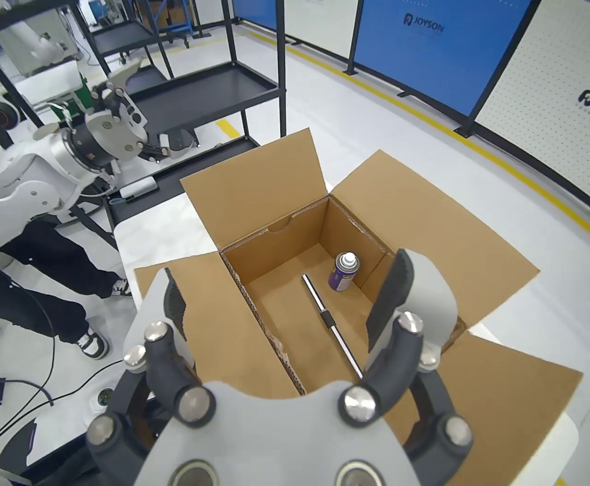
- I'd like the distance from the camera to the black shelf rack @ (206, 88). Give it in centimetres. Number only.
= 76.8
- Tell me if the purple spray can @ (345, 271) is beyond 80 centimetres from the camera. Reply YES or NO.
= NO
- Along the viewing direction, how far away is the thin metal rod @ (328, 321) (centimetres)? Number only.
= 43.5
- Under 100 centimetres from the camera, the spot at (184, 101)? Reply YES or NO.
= YES
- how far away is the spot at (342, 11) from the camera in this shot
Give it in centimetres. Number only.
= 201.1
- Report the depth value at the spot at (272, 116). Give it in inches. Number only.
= 76.3
